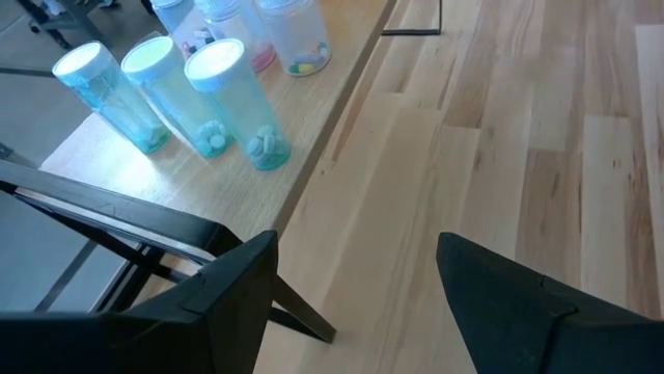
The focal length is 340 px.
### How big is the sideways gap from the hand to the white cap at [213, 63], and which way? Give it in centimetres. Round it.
left: 6 centimetres

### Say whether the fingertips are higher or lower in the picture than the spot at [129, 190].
lower

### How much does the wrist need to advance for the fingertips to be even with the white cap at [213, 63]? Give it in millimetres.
approx. 43 millimetres

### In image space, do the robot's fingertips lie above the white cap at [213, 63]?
no

